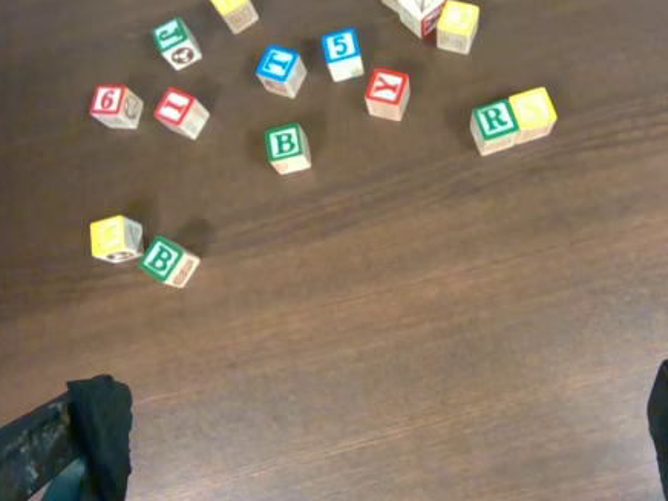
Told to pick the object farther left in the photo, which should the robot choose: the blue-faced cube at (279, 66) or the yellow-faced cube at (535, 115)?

The blue-faced cube

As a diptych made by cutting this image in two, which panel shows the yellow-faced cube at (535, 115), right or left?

Right

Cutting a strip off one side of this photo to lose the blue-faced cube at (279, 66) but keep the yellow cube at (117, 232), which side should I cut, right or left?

Right

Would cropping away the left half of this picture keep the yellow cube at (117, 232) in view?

No

